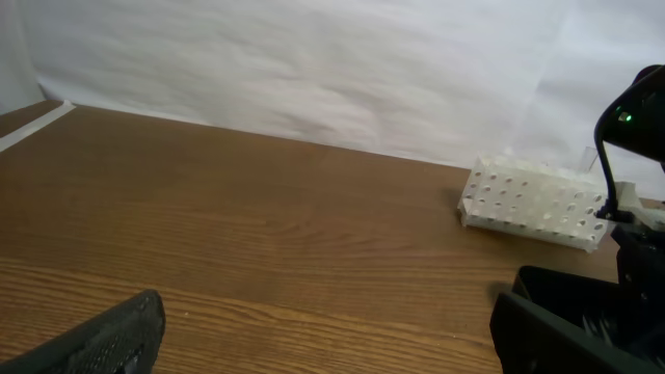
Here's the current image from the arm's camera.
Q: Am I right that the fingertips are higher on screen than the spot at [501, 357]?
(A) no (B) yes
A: B
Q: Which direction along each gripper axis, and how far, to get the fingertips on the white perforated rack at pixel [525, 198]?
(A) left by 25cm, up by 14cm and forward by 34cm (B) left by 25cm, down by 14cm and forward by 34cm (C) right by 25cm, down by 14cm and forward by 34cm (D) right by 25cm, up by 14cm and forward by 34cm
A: C
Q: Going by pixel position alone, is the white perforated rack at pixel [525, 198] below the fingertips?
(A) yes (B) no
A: B
